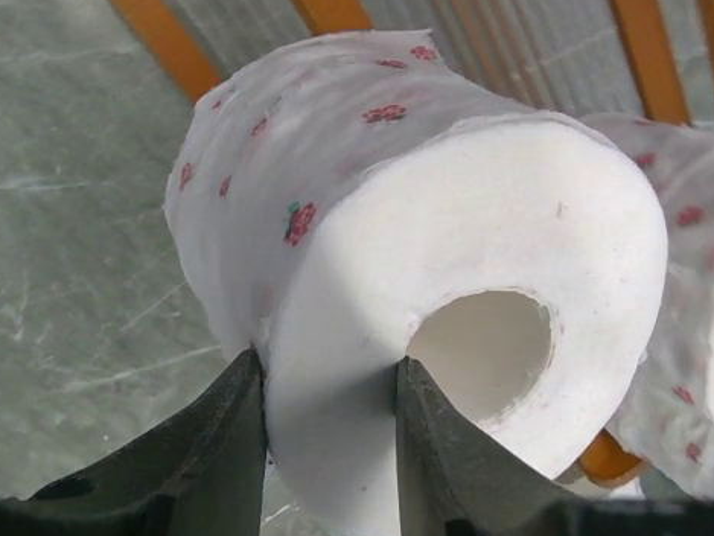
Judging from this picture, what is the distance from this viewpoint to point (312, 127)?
15.2cm

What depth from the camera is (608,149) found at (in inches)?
5.30

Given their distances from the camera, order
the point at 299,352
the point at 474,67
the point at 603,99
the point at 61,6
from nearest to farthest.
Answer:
the point at 299,352 < the point at 61,6 < the point at 474,67 < the point at 603,99

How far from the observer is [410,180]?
123mm

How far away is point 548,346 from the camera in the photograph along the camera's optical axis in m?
0.155

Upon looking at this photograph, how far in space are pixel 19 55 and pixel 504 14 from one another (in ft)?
0.964

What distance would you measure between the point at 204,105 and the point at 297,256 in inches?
4.27

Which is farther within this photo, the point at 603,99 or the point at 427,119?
the point at 603,99

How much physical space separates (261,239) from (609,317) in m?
0.084

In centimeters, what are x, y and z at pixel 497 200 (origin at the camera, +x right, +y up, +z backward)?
(2.8, 1.3, -13.0)

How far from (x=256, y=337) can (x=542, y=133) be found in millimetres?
70

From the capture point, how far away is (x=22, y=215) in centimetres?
36.9

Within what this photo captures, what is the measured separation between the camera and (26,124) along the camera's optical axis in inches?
13.92

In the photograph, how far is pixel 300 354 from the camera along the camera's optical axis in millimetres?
129

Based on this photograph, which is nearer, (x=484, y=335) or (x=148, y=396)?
(x=484, y=335)

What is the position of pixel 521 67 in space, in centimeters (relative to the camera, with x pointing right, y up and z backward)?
(11.4, 13.8, -45.7)

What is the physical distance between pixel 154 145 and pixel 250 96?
8.52 inches

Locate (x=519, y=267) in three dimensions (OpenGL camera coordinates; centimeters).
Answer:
(3.5, 0.0, -13.9)

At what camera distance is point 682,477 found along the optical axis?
1.064 ft

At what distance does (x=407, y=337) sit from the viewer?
0.136m

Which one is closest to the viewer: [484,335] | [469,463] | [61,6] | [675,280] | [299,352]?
[469,463]

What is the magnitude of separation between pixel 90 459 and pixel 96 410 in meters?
0.038

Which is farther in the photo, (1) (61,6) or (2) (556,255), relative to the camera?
(1) (61,6)
